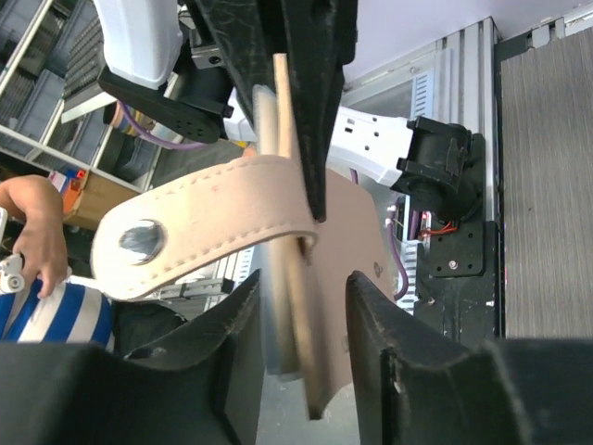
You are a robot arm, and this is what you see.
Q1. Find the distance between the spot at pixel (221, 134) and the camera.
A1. The spot at pixel (221, 134) sits 443 mm from the camera.

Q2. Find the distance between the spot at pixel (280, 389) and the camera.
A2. The spot at pixel (280, 389) sits 617 mm from the camera.

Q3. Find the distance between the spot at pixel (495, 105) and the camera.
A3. The spot at pixel (495, 105) sits 543 mm from the camera.

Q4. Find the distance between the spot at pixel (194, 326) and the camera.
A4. The spot at pixel (194, 326) sits 91 mm from the camera.

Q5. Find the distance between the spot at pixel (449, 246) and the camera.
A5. The spot at pixel (449, 246) sits 494 mm from the camera.

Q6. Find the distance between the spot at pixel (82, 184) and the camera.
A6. The spot at pixel (82, 184) sits 3299 mm from the camera.

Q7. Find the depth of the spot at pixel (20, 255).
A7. From the look of it, the spot at pixel (20, 255) is 776 mm from the camera.

